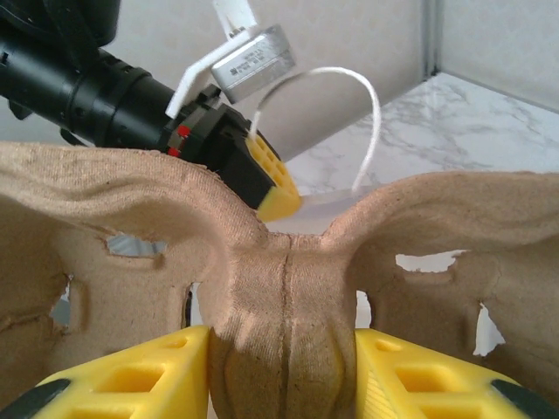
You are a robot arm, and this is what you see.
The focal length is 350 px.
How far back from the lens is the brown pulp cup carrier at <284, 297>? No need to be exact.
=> 86mm.
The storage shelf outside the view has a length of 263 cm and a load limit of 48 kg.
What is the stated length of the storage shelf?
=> 263 cm
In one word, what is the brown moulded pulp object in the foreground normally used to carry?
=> Cups
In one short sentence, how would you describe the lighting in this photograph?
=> The scene is evenly lit with soft, fairly bright light.
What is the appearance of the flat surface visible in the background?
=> White with grey marble-like veining
